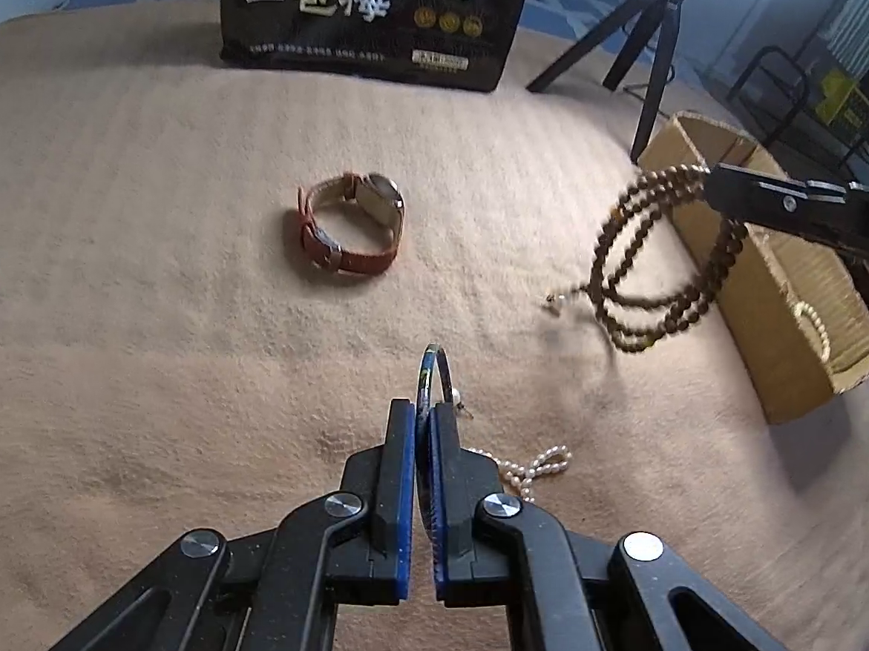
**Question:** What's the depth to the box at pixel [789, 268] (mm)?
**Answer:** Estimated at 351 mm.

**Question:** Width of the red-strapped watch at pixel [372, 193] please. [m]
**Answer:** The red-strapped watch at pixel [372, 193]: about 0.055 m.

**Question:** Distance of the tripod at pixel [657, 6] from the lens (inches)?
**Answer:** 11.9 in or so.

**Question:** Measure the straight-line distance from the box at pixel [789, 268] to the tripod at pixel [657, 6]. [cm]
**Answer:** Close to 28.6 cm.

